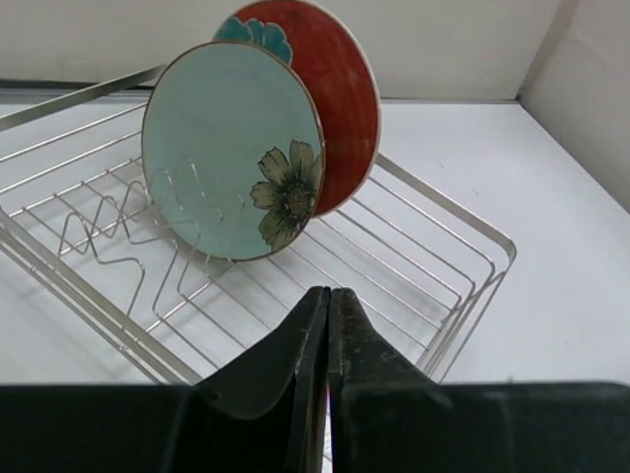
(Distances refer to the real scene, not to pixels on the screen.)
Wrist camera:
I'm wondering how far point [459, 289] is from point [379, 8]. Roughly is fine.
43 cm
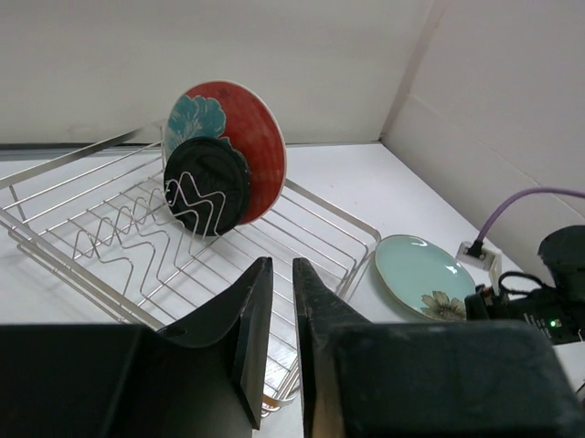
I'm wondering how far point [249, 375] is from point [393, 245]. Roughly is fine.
61 cm
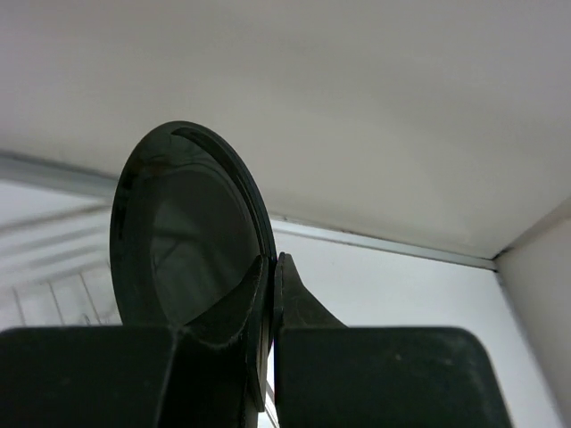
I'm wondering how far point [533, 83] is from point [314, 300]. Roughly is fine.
48 cm
